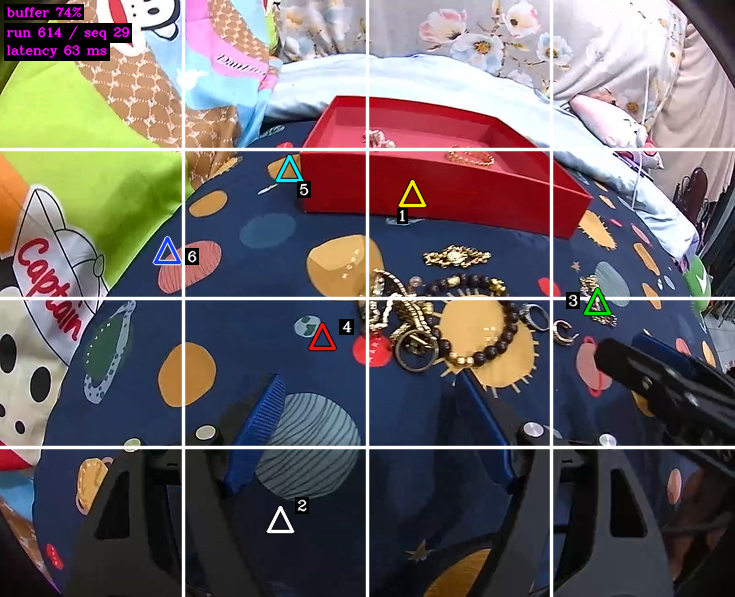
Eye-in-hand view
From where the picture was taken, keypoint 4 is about 5 inches away.
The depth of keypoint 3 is 7 inches.
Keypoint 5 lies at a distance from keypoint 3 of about 12 inches.
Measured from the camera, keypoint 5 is 10 inches away.
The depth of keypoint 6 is 7 inches.
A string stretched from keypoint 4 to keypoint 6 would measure 6 inches.
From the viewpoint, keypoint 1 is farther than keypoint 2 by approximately 4 inches.
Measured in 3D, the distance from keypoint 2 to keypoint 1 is 8 inches.
